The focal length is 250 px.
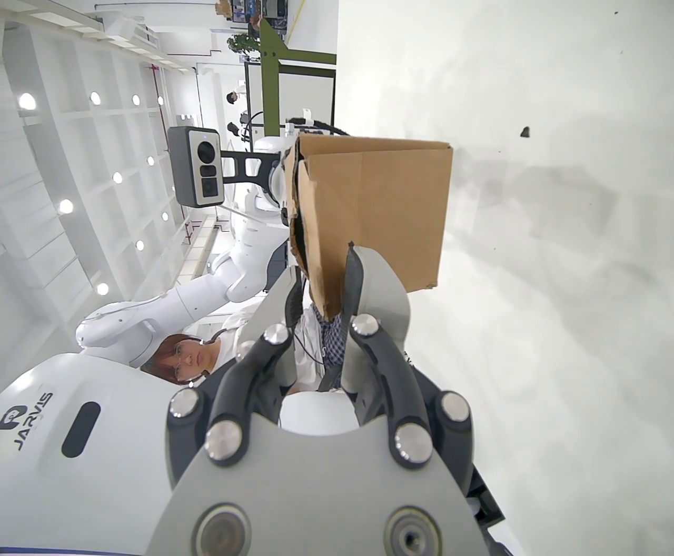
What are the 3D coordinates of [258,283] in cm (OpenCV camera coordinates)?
(-16.8, 4.3, 57.6)

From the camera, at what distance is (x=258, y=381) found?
0.225ft

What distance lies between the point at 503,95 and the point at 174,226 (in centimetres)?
708.7

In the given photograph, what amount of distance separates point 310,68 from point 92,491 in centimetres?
114.0

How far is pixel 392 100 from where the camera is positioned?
1.119 ft

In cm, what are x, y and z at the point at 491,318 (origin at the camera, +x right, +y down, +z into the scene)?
(14.3, 4.9, 22.0)

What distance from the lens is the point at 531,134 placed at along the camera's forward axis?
16.6 cm

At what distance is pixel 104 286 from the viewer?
159.42 inches

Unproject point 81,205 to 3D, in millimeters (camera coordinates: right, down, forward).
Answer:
(-3769, -894, 3518)

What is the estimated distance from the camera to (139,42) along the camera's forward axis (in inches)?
150.15

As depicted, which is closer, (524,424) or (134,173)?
(524,424)

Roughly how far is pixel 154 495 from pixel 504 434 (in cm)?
39.7

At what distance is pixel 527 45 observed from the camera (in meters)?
0.16

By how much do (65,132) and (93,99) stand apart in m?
0.93

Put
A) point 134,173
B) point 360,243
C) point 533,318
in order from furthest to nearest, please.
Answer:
1. point 134,173
2. point 533,318
3. point 360,243

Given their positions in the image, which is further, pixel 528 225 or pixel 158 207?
pixel 158 207

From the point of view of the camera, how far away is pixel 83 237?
3689mm

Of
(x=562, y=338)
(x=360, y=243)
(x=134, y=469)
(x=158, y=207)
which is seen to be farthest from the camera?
(x=158, y=207)

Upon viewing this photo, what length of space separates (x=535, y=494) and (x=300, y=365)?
83.6cm

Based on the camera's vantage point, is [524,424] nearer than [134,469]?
Yes

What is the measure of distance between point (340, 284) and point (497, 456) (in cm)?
24.9

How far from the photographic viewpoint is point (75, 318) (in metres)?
3.47

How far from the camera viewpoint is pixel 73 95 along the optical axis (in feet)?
10.86
